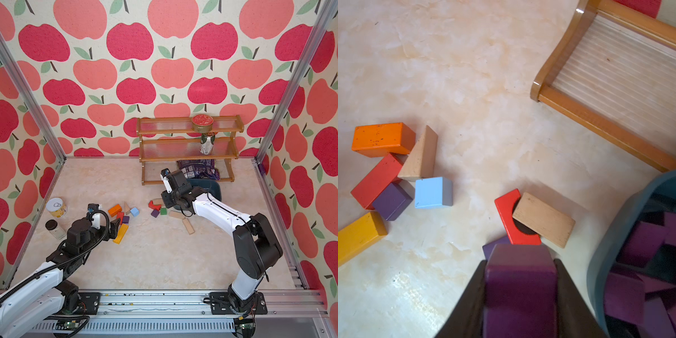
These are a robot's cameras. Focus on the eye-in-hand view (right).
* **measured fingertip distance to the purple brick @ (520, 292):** 21 mm
